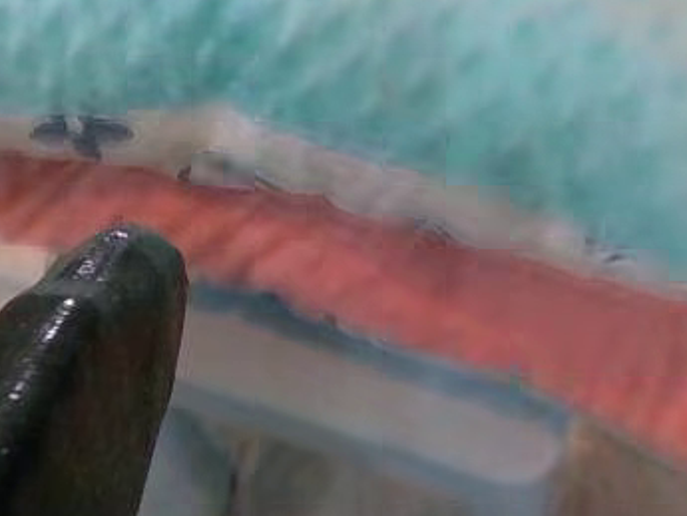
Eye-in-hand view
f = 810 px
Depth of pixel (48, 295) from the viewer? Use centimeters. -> 7.9 centimetres
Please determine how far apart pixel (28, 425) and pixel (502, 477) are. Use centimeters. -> 32.8 centimetres
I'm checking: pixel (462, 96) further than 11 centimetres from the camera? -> yes
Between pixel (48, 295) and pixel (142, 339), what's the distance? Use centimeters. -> 1.3 centimetres
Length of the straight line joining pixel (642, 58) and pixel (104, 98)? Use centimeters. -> 20.3 centimetres
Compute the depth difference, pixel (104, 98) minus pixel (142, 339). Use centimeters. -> 23.6 centimetres
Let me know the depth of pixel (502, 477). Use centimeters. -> 36.7 centimetres
